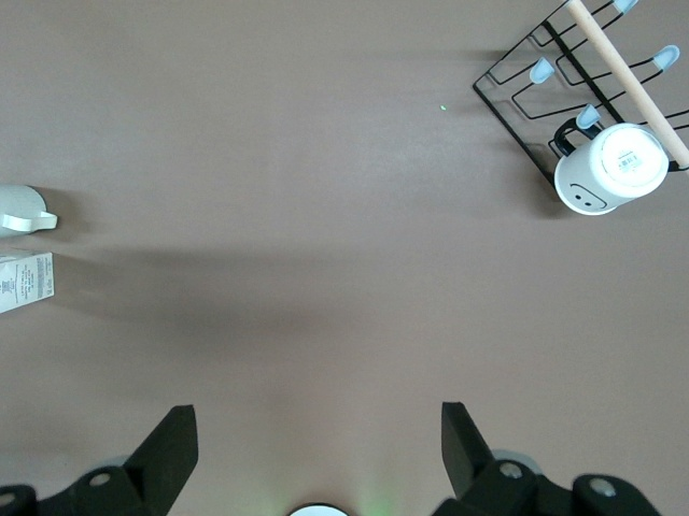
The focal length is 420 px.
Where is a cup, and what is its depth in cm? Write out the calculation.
Pixel: (618, 167)
Endpoints: (612, 126), (612, 210)
Size in the image = 210 - 126 = 84 px
Actual size ≈ 10.0 cm
Distance from the camera = focal length * actual size / size in the image = 420 * 10.0 / 84 = 50.0 cm
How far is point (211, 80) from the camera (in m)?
0.60
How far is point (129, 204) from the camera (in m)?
0.64
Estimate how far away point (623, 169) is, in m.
0.46
